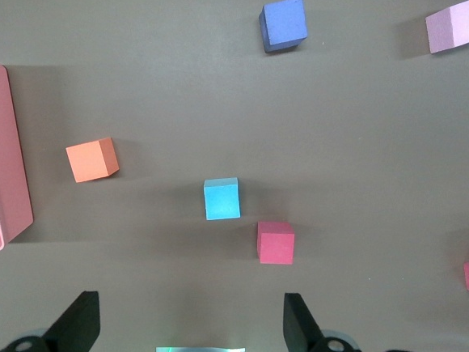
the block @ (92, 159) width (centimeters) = 8
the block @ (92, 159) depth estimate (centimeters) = 53
